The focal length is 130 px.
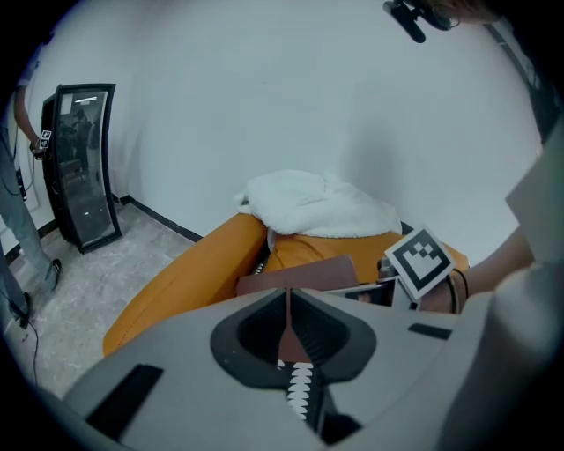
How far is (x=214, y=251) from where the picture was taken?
0.252 meters

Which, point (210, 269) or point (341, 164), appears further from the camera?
point (341, 164)

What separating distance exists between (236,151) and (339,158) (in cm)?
45.4

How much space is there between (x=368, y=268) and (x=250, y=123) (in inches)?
27.37

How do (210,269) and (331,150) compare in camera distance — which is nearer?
(210,269)

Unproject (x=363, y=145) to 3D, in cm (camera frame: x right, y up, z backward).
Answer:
(31.1, 31.2, -42.8)

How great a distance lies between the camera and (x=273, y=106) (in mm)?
436

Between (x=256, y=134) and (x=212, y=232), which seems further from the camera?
(x=256, y=134)

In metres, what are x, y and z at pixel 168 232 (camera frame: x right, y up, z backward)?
(-0.975, -0.057, -0.921)

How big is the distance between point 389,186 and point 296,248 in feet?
1.590

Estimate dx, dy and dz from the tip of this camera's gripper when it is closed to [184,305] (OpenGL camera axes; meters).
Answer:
(-0.156, -0.066, -0.043)

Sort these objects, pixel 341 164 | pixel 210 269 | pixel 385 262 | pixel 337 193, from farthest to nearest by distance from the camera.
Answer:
pixel 341 164, pixel 337 193, pixel 210 269, pixel 385 262

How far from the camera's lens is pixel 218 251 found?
25.7 centimetres

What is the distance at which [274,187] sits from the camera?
0.388 meters

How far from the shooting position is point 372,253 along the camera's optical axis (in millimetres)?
338

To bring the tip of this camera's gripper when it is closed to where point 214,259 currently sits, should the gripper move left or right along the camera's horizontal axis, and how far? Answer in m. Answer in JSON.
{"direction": "left", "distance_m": 0.143}

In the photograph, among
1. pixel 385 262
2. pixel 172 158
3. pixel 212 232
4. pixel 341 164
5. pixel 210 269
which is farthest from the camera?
pixel 172 158

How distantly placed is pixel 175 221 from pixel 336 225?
1137 millimetres

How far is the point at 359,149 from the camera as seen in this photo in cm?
43.7

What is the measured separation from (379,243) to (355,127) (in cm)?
43.7

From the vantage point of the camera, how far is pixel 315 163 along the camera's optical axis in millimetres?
503

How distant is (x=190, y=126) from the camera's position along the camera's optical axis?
535 mm

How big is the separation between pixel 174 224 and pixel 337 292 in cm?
122.7

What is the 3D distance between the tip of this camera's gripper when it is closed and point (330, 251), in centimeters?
25.8

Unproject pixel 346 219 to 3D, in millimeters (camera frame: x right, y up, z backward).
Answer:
(179, 16, -357)

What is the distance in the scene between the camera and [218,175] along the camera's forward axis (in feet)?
2.056

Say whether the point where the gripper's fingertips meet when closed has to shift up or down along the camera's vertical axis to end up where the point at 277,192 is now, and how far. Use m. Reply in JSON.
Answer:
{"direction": "up", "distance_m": 0.148}
